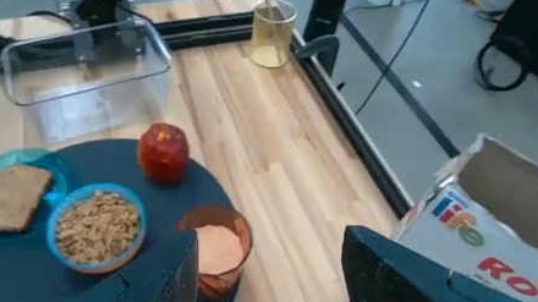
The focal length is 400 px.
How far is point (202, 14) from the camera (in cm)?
90.4
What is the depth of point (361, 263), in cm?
9.6
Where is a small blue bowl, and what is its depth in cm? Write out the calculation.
Position in the image: (82, 195)
Endpoints: (47, 228), (144, 228)
Size in the image = 144 − 47 = 97 px
Physical size ≈ 12.1 cm
Distance from the camera = focal length × physical size / size in the image = 400 × 12.1 / 97 = 49.9 cm
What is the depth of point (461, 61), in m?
2.288
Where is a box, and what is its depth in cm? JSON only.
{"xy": [476, 215], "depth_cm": 22.5}
